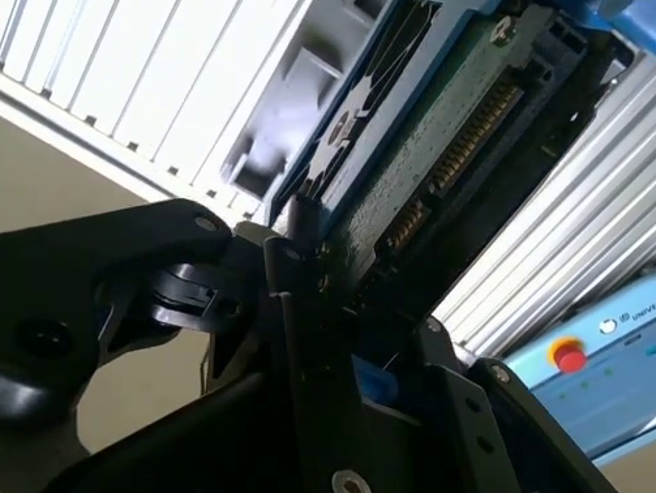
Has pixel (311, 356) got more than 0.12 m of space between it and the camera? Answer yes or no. No
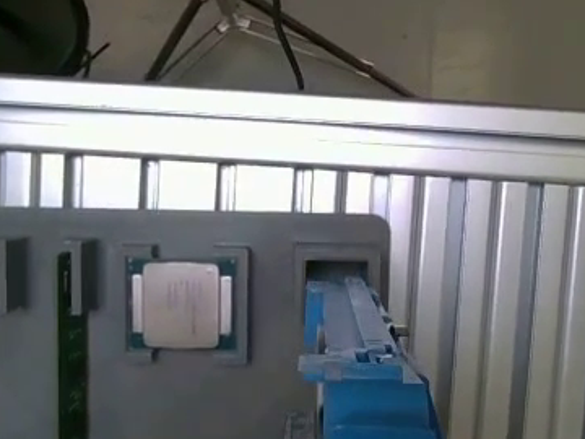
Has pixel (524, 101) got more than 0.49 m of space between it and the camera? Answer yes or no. Yes
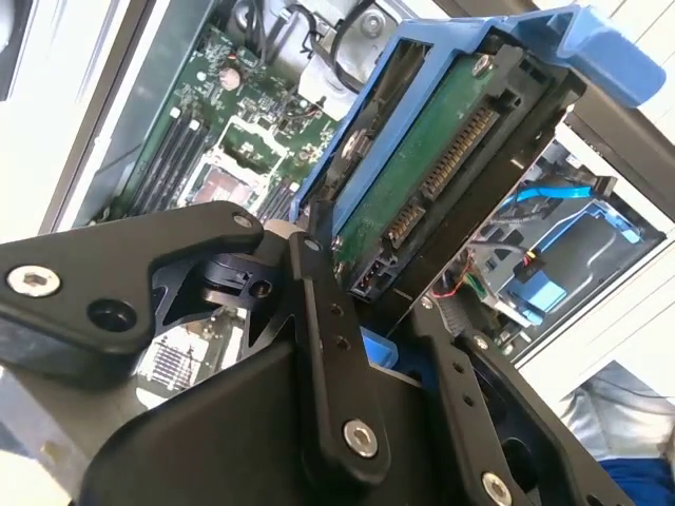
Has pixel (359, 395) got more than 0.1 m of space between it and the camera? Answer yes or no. No
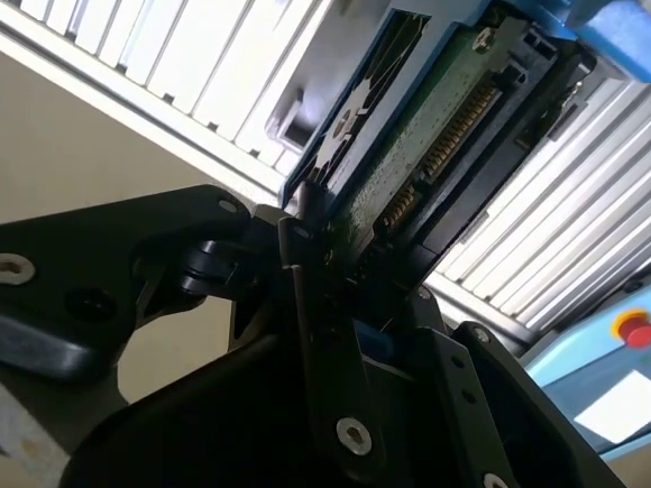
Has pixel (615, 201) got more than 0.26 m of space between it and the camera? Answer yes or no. Yes
